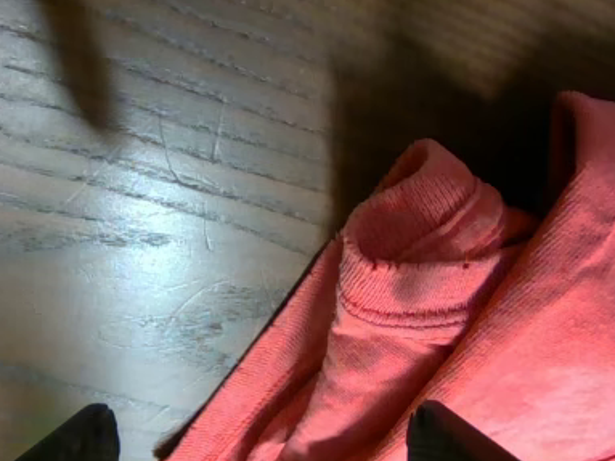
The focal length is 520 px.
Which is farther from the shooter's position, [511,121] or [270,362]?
[270,362]

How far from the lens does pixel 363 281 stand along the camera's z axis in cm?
10.6

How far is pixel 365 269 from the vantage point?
10.4 centimetres

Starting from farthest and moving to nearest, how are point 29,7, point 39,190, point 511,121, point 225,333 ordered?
1. point 225,333
2. point 511,121
3. point 39,190
4. point 29,7

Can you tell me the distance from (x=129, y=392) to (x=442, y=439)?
117 mm

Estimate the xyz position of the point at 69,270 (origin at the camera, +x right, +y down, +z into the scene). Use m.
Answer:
(-0.061, 0.010, 0.129)

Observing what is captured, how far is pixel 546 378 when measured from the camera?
0.126 meters

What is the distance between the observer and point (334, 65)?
115 mm

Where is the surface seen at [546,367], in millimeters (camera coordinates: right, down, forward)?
(54, 31, 123)

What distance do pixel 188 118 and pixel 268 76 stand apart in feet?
0.064

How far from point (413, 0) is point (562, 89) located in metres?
0.049

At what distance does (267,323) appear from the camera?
0.160 meters

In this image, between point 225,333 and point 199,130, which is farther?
point 225,333

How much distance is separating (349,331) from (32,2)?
0.308 feet

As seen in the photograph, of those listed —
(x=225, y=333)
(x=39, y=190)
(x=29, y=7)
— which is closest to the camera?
(x=29, y=7)

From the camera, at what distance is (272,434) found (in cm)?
17.3

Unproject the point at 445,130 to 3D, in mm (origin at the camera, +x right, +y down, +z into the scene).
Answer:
(34, -24, 132)

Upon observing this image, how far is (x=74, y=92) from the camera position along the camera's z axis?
0.103 meters

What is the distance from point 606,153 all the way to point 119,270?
4.45 inches

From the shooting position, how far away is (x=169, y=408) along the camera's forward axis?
6.89 inches

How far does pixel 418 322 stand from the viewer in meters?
0.111

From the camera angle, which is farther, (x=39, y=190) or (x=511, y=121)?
(x=511, y=121)

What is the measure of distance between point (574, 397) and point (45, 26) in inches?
5.72
